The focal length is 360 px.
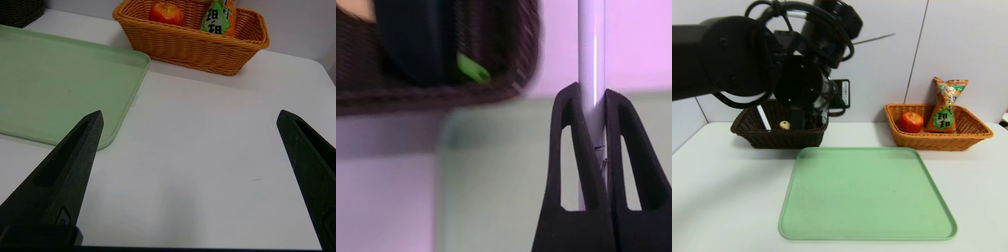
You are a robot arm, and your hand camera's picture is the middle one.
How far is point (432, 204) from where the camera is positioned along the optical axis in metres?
0.339

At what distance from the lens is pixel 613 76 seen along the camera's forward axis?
35.4 centimetres

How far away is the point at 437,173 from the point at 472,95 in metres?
0.115

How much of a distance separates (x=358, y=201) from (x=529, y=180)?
0.493 feet

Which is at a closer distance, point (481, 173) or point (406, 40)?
point (406, 40)

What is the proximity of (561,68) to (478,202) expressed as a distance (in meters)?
0.151

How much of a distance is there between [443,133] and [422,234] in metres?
0.089

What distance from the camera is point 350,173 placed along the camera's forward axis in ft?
1.159

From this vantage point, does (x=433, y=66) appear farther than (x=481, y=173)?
No

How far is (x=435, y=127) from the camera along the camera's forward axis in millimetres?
357

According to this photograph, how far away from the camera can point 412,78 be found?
33.0 cm

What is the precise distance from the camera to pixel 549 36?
0.370 m

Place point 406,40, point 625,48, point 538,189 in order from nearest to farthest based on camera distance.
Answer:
point 406,40
point 538,189
point 625,48

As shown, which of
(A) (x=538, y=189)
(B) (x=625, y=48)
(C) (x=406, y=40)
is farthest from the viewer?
(B) (x=625, y=48)

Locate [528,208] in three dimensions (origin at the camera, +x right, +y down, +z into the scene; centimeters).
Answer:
(2.3, 7.2, 32.5)

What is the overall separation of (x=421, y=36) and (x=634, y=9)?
0.225 m

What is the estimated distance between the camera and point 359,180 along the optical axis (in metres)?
0.351

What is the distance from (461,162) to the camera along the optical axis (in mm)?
342

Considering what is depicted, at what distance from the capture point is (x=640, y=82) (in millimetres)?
349

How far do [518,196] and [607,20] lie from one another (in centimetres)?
20.3

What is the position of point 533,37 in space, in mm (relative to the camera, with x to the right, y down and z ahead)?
(22, -63, 258)

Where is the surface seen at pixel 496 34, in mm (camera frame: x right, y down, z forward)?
(-7, -92, 368)
